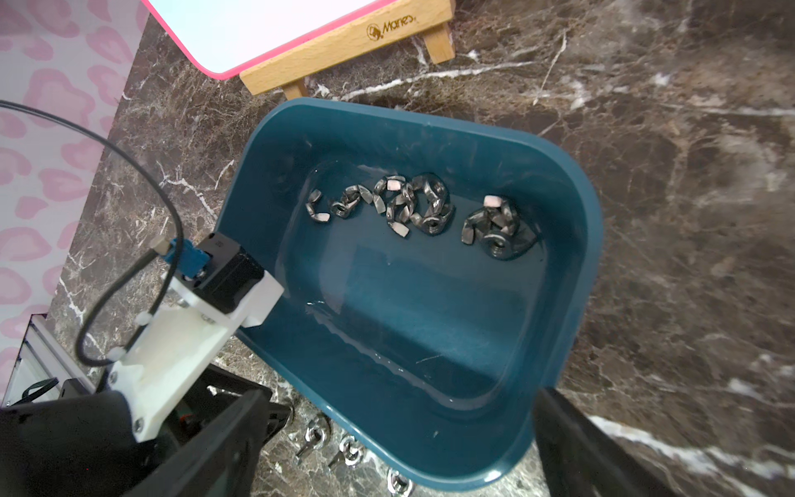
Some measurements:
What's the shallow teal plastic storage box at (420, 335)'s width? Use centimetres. 16.3 cm
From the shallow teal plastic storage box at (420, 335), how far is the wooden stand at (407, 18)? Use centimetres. 20.8 cm
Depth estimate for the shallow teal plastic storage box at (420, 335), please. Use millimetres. 203 mm
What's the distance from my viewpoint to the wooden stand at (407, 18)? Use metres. 0.192 m
